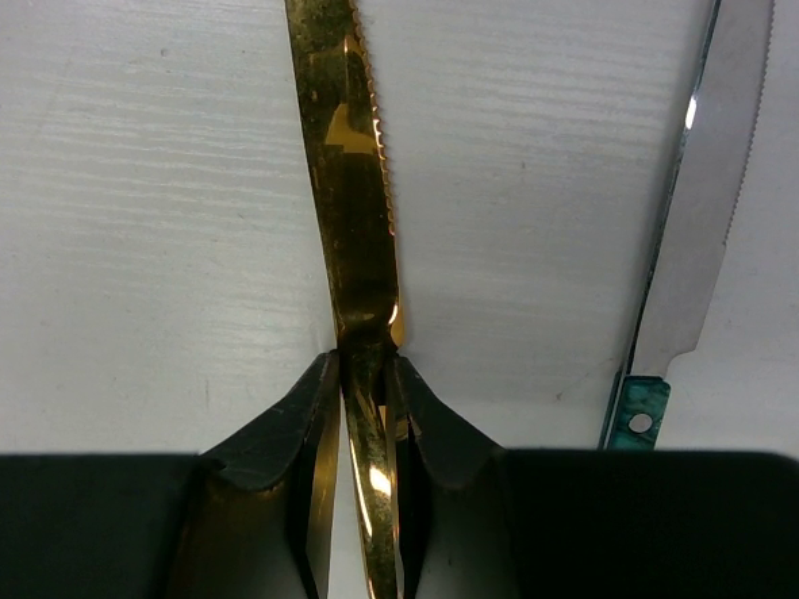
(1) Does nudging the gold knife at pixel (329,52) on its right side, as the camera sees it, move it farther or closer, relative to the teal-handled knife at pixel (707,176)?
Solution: farther
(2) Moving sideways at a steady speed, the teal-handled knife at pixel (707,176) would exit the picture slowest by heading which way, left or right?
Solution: left
